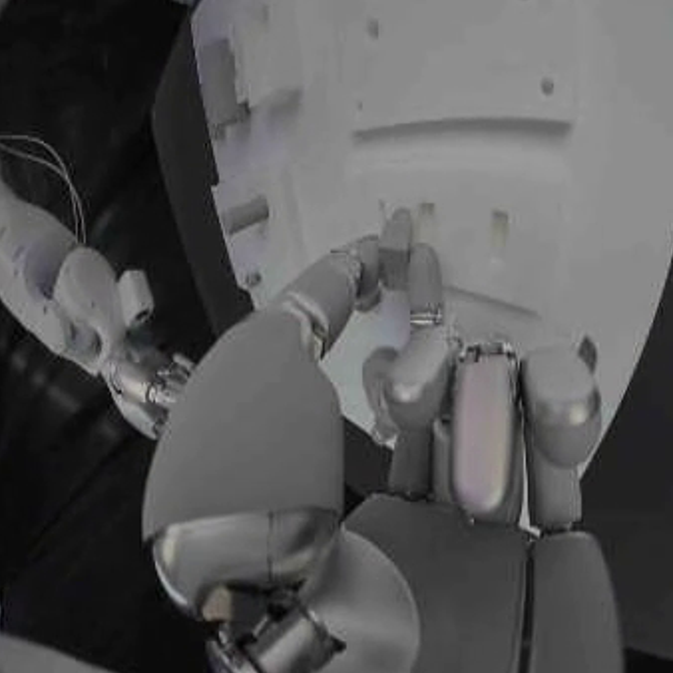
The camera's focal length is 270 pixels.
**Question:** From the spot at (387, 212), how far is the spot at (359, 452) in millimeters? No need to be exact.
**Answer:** 246 mm

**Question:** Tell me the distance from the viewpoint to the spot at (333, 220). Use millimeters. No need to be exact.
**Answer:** 181 mm

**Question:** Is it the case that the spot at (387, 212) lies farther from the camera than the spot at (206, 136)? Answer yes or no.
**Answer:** No

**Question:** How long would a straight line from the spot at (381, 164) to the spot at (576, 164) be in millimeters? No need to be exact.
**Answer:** 97 mm

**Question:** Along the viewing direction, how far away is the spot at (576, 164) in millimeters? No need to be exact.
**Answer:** 73 mm

